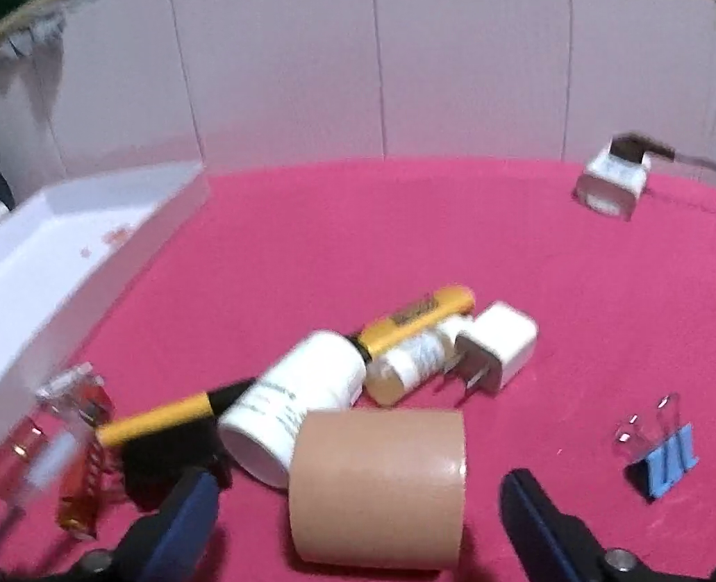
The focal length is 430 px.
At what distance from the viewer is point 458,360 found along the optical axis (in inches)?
7.43

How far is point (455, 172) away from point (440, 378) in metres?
0.25

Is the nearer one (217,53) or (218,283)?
(218,283)

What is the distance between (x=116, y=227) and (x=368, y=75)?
28.6 centimetres

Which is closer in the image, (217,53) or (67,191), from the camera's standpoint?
(217,53)

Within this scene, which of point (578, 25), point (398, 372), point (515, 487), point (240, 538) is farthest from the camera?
point (578, 25)

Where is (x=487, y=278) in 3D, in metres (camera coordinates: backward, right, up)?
(-0.257, 0.080, 0.009)

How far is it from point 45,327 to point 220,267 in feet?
0.43

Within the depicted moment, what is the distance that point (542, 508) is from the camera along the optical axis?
97 millimetres

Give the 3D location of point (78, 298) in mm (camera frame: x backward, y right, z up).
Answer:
(-242, -186, 1)

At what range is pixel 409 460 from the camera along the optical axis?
113mm

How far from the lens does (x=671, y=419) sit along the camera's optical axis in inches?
6.33

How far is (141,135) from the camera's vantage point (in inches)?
16.48

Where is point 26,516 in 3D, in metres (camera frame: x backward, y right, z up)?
(-0.147, -0.172, -0.107)

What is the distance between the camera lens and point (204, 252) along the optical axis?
31.5 centimetres

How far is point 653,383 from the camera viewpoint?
0.589ft

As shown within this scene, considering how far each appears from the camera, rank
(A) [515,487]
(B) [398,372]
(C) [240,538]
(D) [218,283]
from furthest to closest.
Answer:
(D) [218,283]
(B) [398,372]
(C) [240,538]
(A) [515,487]

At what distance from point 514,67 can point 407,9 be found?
117mm

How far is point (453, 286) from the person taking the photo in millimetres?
232

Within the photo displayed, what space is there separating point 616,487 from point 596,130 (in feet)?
1.28

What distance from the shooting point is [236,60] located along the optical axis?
1.227 ft

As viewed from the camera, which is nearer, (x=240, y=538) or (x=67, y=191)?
(x=240, y=538)

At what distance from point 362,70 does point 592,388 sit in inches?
13.63
